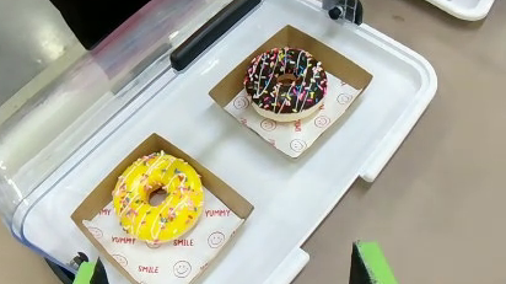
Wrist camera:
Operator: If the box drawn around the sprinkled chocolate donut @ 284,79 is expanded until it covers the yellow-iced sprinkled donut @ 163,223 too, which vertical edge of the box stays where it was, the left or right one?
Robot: right
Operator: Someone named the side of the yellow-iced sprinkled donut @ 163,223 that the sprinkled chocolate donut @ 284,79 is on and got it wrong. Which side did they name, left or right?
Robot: left
